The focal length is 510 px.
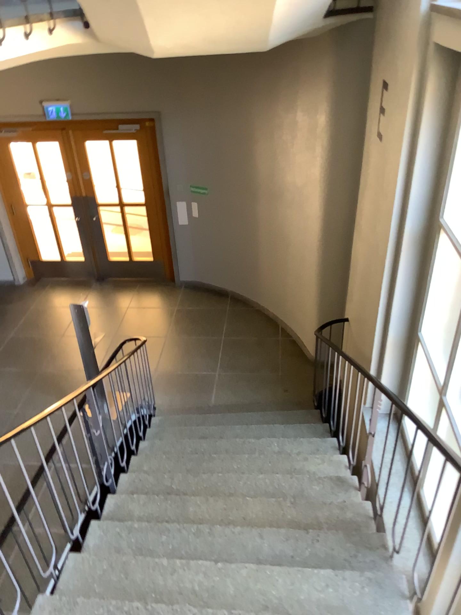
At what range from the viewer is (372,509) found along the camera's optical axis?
2969mm

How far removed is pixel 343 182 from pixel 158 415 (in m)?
2.77

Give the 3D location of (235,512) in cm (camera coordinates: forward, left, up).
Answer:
(294, -3, -122)

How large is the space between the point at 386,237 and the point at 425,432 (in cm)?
170

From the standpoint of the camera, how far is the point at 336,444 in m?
4.03

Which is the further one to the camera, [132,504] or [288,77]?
[288,77]

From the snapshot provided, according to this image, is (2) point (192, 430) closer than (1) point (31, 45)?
No

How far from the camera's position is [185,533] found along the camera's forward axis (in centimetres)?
271

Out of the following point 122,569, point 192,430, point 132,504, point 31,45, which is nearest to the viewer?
point 122,569

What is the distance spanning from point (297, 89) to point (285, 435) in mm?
3199

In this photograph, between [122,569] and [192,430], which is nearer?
[122,569]

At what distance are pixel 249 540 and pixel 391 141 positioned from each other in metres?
2.63

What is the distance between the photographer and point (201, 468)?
3586 mm

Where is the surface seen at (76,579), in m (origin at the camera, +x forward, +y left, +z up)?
(2.34, 0.70, -1.28)

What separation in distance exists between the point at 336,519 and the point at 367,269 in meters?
1.84

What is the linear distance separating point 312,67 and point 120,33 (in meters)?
1.88

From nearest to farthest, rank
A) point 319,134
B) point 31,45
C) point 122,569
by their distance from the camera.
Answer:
point 122,569
point 31,45
point 319,134

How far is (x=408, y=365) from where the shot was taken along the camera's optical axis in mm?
3680

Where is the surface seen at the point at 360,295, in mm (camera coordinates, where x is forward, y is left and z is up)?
(4062, -1047, 43)

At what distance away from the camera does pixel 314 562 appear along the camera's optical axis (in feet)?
8.04

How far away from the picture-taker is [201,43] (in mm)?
3416

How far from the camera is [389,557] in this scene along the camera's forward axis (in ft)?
8.10

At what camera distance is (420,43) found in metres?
2.71
